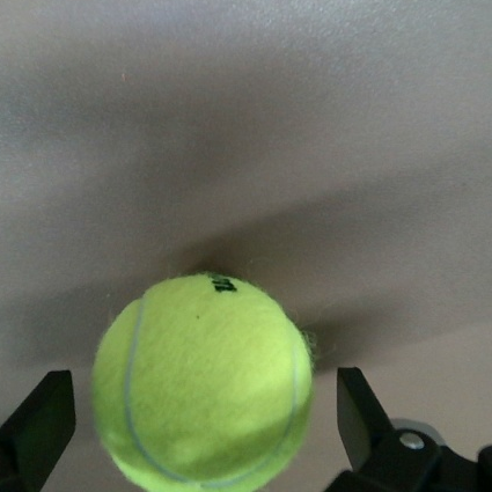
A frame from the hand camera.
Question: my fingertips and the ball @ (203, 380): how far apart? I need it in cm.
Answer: ~5.1 cm.

